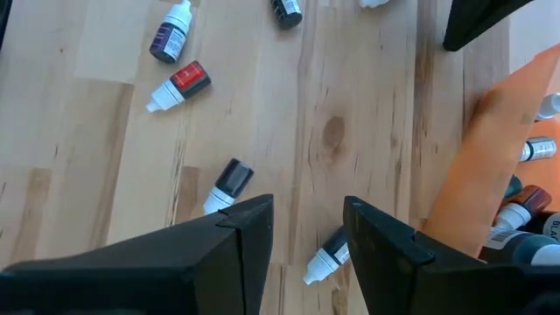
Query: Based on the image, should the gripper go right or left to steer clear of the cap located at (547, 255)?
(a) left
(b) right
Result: a
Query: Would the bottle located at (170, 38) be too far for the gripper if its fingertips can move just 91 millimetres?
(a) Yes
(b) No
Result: a
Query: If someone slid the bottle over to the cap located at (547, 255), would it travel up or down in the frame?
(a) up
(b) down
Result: b
